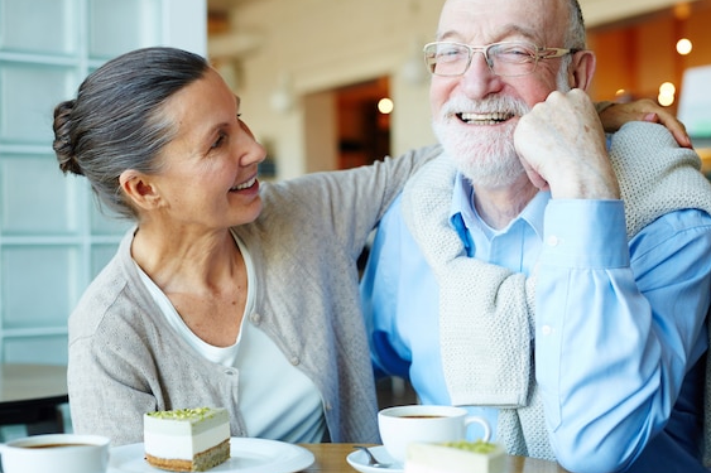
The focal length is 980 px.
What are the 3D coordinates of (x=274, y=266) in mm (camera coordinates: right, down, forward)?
(-148, 55, 1792)

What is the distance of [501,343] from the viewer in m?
1.49

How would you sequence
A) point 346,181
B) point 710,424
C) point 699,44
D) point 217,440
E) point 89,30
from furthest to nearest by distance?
point 699,44 > point 89,30 > point 346,181 > point 710,424 > point 217,440

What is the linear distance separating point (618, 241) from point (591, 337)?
0.14 metres

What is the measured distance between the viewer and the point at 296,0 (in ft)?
33.6

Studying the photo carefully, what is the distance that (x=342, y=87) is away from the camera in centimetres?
996

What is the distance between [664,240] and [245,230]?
0.77 m

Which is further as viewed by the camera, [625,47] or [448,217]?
[625,47]

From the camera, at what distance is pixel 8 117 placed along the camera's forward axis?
8.65 ft

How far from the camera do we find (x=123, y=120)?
1639mm

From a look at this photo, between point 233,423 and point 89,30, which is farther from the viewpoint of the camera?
point 89,30

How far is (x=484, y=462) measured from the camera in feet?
3.02

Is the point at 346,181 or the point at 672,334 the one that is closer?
the point at 672,334

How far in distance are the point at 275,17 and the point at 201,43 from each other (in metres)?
8.20

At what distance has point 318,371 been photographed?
5.67 ft

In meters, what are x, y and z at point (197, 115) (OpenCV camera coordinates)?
(-0.26, -0.20, 1.64)

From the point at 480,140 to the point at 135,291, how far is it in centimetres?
63

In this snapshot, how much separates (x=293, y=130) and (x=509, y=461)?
9.27m

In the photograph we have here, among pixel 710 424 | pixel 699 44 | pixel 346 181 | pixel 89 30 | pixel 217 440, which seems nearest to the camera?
pixel 217 440

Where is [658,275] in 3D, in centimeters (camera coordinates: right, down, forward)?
(45, 6, 144)

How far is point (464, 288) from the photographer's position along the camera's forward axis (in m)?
1.55

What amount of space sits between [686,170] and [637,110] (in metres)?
0.31

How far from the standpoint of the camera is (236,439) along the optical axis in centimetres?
135
